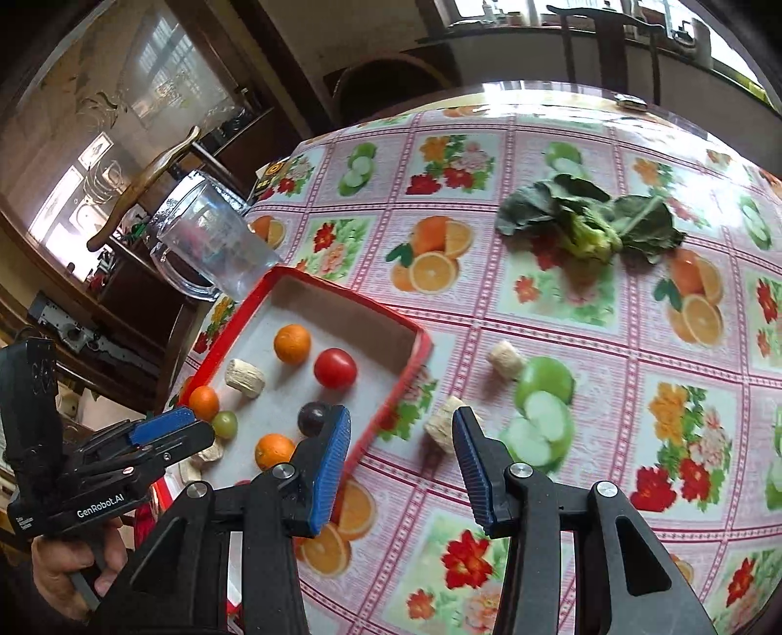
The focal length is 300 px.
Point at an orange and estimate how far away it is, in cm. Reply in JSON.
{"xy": [292, 340], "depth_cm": 24.2}
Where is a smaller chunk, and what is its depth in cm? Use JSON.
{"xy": [243, 375], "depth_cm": 24.7}
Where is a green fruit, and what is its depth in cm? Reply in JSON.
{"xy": [544, 373], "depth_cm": 18.9}
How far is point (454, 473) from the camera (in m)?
0.180
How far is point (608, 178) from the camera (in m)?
0.217
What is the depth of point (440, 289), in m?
0.250
